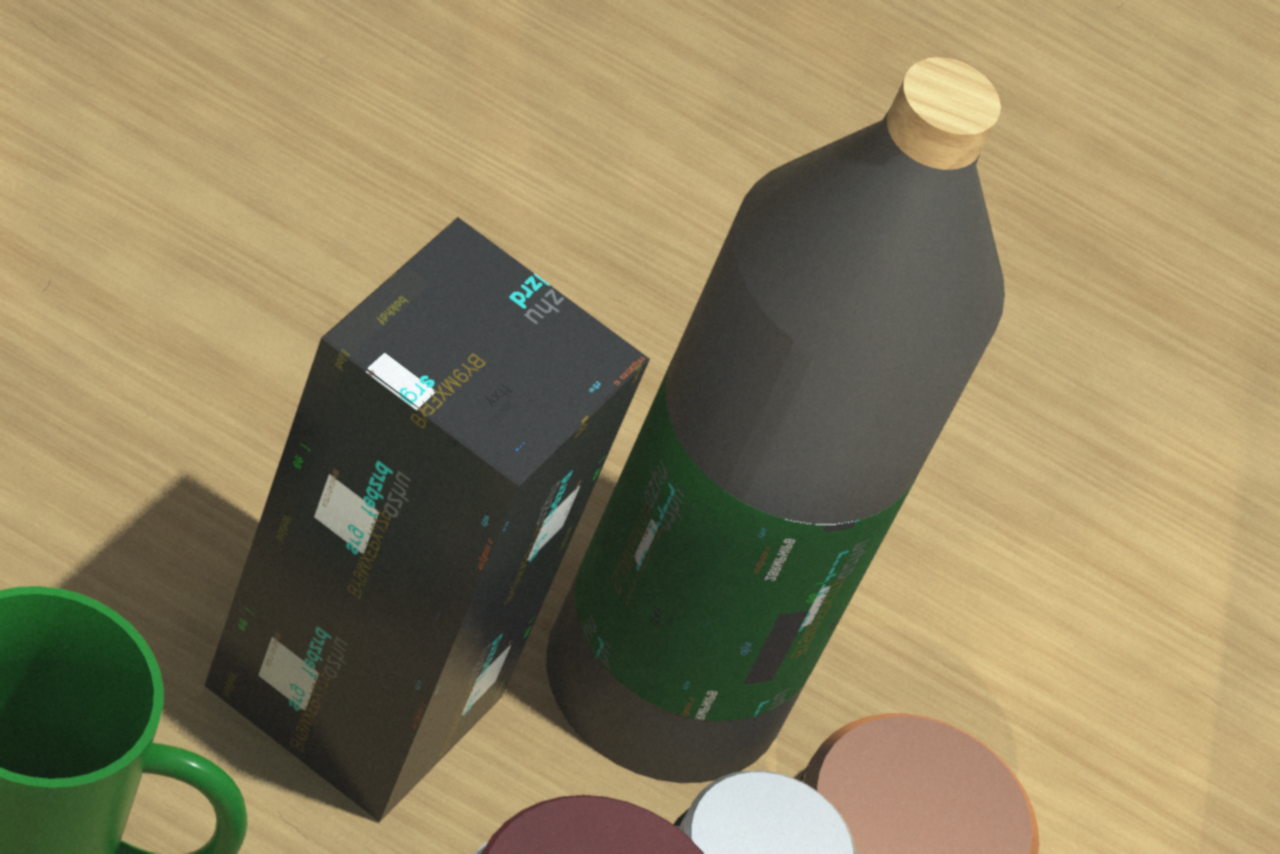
[INFO] point (376, 730) depth value: 1.3 m
[INFO] measured depth of the bottle @ (784, 437): 1.3 m
[INFO] measured distance the bottle @ (784, 437) to the box @ (420, 514): 0.1 m
[INFO] point (1048, 559) distance from lens: 1.5 m
